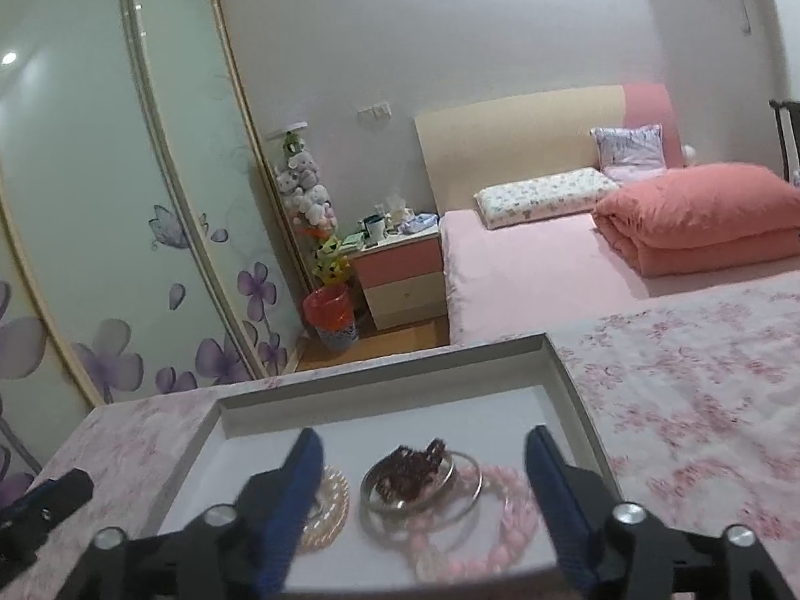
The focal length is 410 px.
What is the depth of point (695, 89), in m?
1.715
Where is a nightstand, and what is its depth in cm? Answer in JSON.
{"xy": [399, 273], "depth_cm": 202.1}
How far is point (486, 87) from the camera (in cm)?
186.4
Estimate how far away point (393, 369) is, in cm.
35.6
